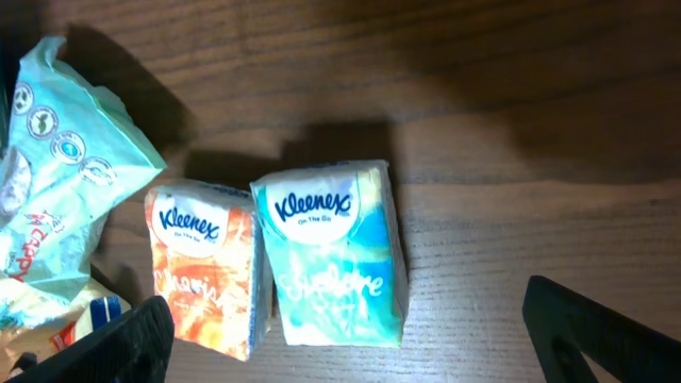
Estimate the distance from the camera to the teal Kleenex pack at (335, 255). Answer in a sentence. From the lens, the teal Kleenex pack at (335, 255) is about 12.8 centimetres away.
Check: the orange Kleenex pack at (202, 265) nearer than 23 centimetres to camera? yes
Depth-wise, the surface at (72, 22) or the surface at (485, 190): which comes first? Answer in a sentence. Of the surface at (72, 22) and the surface at (485, 190), the shallower in depth is the surface at (485, 190).
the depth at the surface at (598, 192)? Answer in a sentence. The image puts the surface at (598, 192) at a depth of 13.1 centimetres.
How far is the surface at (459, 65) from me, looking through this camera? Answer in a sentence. The distance from the camera to the surface at (459, 65) comes out to 13.1 centimetres.
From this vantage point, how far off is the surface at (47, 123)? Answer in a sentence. The z-distance from the camera to the surface at (47, 123) is 14.4 centimetres.
